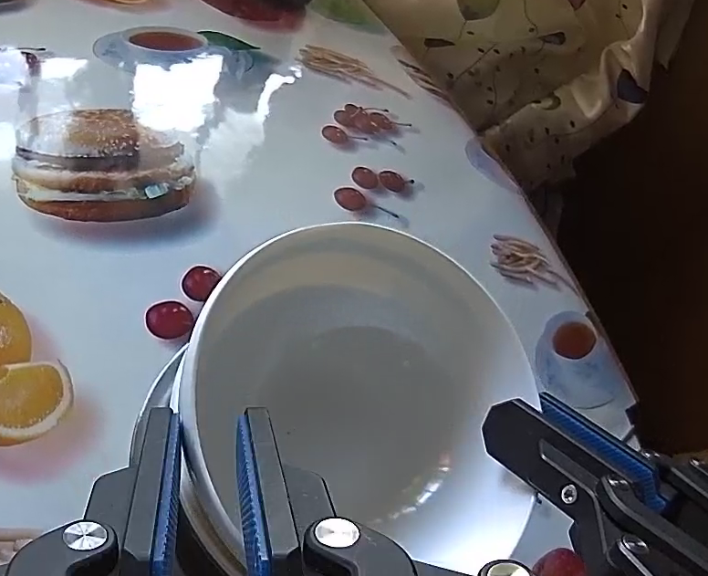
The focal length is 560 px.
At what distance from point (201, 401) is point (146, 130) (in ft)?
0.660

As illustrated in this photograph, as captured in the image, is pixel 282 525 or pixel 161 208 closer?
pixel 282 525

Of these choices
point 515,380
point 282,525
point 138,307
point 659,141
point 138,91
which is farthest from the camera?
point 659,141

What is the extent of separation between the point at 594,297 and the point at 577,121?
475mm

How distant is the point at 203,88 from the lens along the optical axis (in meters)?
0.326

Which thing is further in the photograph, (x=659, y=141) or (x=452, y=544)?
(x=659, y=141)

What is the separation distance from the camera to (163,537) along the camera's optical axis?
0.246 ft

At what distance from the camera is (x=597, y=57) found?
2.057 ft

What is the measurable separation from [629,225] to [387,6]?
0.622 meters

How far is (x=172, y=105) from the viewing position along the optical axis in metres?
0.304

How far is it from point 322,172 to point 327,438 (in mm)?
197

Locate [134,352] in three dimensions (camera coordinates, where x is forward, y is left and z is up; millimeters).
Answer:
(210, 87, -26)

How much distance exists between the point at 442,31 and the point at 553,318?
386 millimetres

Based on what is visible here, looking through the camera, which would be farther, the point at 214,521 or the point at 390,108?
the point at 390,108

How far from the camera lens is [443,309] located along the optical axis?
0.181m

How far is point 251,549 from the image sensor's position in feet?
0.268

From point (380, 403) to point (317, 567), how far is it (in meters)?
0.102

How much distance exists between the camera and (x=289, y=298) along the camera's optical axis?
160 mm

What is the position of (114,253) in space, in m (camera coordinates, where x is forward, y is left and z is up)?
(0.231, 0.105, 0.015)

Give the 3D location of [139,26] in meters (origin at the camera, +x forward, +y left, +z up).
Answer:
(0.338, 0.140, 0.183)

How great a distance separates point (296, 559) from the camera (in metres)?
0.076

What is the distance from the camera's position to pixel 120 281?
8.83 inches

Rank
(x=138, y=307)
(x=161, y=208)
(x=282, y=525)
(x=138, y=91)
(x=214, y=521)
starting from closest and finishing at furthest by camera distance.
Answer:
(x=282, y=525), (x=214, y=521), (x=138, y=307), (x=161, y=208), (x=138, y=91)
